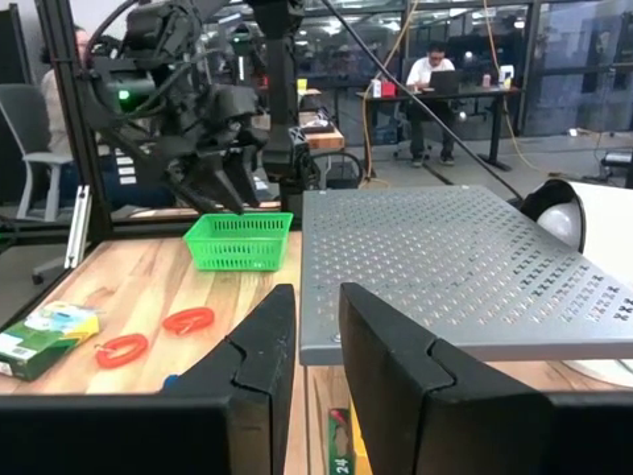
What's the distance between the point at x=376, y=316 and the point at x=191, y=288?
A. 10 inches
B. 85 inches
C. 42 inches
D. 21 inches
D
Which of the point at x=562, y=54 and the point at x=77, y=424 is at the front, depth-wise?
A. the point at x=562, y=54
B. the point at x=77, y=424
B
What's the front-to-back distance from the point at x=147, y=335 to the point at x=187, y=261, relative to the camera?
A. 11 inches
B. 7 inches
B
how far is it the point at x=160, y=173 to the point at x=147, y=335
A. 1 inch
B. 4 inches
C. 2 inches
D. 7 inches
D
